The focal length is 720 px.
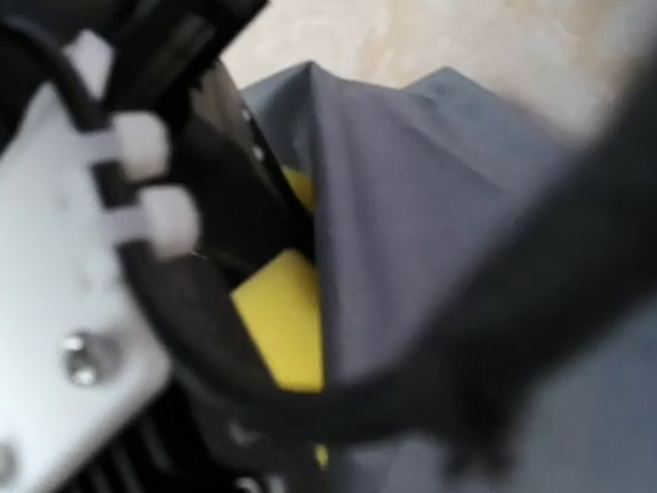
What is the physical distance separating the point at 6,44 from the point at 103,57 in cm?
1.8

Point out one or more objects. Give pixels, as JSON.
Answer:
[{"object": "pouch", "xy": [433, 192]}, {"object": "sponge", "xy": [284, 312]}]

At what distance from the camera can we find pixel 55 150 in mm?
99

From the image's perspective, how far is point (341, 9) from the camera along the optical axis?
327mm

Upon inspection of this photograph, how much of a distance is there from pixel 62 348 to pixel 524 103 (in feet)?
0.684

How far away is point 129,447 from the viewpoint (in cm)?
8.1

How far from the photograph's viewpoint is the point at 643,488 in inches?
6.56

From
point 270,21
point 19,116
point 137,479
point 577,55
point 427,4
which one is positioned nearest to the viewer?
point 137,479

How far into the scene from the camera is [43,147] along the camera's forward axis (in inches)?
3.95

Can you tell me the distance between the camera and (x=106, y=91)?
0.402ft

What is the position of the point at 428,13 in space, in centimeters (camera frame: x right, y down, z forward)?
(4.2, -9.7, 29.3)

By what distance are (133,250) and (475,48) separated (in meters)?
0.218

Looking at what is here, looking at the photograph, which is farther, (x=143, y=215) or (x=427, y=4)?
(x=427, y=4)

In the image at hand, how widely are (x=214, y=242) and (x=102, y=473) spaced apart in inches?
2.87

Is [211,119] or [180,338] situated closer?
[180,338]

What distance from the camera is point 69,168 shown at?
0.096 metres

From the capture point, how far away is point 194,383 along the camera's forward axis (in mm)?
81

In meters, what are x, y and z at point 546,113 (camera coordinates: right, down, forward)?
(0.077, -0.047, 0.249)
